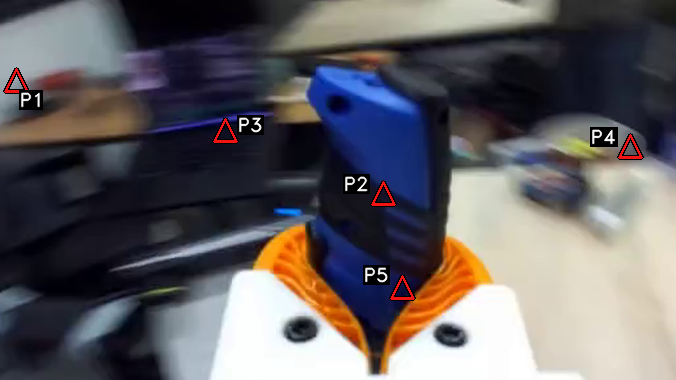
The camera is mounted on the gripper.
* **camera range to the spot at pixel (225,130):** 113.2 centimetres
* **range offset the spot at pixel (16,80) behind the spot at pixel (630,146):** 132.8 centimetres
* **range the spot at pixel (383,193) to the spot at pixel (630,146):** 83.7 centimetres
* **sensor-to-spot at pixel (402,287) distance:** 16.7 centimetres
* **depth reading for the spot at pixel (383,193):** 16.0 centimetres
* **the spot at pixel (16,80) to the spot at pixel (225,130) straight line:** 155.6 centimetres
